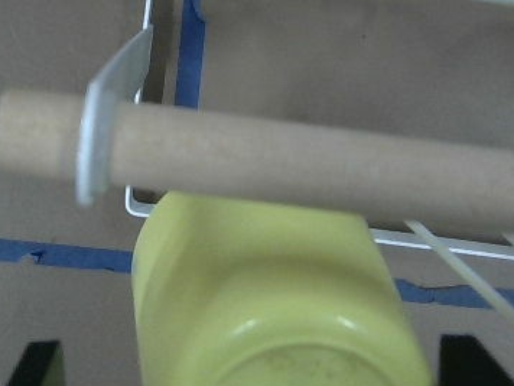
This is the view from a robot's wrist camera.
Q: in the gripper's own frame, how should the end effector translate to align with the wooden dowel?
Shift 3.3 cm to the right and 5.2 cm up.
